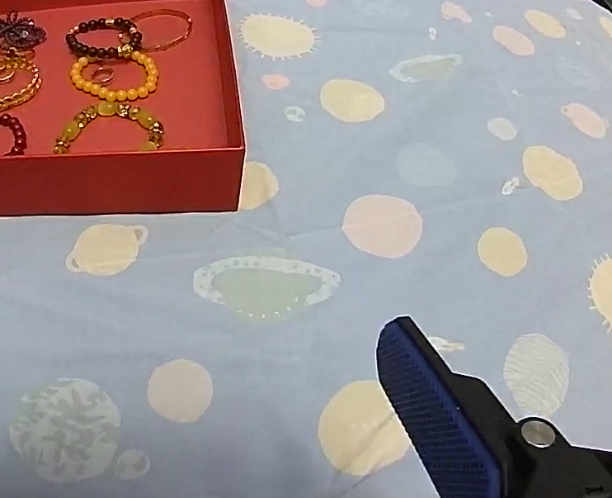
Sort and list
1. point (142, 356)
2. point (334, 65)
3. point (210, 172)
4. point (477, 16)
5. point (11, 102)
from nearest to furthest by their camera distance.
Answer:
point (142, 356) → point (210, 172) → point (11, 102) → point (334, 65) → point (477, 16)

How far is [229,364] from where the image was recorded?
235 millimetres

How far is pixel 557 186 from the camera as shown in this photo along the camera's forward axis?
336mm

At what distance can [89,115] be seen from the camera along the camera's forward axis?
302 millimetres

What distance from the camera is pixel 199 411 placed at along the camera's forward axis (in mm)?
220

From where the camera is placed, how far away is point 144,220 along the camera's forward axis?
270mm

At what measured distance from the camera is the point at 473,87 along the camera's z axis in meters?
0.382

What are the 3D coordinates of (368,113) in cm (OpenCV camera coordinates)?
(4.5, -9.1, 34.5)

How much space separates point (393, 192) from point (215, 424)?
170 mm

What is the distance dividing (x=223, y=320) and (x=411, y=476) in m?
0.119

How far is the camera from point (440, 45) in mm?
412

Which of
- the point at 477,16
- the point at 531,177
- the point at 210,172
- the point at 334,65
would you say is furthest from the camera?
the point at 477,16

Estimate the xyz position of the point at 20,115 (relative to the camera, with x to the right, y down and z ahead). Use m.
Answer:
(-0.192, -0.090, 0.300)

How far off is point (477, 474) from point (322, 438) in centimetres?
15.5

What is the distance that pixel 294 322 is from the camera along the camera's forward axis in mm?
252

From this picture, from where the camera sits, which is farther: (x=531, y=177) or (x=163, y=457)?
(x=531, y=177)

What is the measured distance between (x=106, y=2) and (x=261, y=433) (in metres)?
0.371

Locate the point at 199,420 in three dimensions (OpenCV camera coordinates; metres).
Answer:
(-0.044, 0.078, 0.217)

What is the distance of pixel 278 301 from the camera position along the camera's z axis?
0.257 metres

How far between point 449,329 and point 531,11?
411 mm

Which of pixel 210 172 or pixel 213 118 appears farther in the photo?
pixel 213 118

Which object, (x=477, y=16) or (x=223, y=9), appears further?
(x=477, y=16)

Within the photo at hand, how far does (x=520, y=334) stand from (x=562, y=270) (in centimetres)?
6.1
